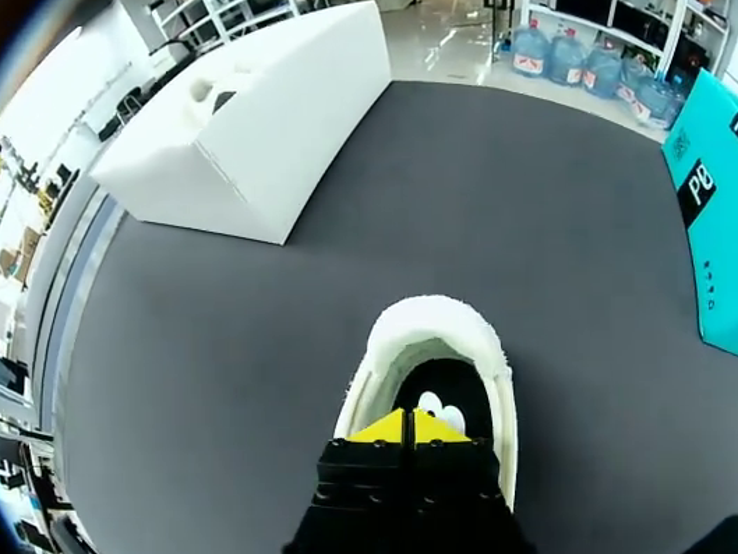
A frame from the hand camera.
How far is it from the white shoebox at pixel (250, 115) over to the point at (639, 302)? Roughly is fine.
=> 13 in
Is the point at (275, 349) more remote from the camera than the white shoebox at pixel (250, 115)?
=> yes
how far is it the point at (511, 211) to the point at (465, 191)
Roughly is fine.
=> 2 in
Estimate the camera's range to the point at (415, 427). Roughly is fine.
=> 4 in
